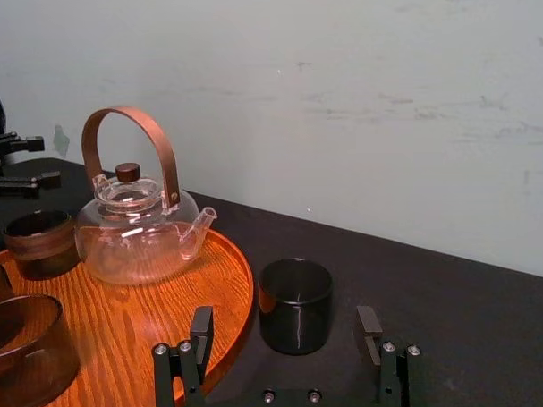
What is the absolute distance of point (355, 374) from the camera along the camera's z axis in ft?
0.935

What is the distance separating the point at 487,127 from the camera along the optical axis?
388 millimetres

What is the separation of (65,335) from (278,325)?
17.0 cm

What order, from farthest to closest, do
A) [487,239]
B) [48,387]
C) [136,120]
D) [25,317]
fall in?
[487,239] > [136,120] > [25,317] > [48,387]

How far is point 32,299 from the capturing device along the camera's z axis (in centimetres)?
28.0

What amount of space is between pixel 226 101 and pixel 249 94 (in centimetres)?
4.4

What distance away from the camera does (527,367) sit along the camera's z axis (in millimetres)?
286

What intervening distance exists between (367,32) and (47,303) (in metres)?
0.428

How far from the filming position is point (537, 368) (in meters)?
0.285

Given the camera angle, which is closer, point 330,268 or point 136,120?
point 136,120

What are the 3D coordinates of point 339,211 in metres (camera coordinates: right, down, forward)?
(0.100, 0.012, 0.518)

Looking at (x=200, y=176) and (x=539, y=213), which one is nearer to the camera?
(x=539, y=213)

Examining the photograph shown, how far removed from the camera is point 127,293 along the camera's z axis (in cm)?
38.2

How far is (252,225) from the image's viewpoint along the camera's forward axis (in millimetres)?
527

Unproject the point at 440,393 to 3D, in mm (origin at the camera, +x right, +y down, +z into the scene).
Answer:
(131, 147, 267)

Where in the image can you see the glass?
(293, 304)

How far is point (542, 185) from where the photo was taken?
1.250 ft

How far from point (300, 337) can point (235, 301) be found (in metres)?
0.095
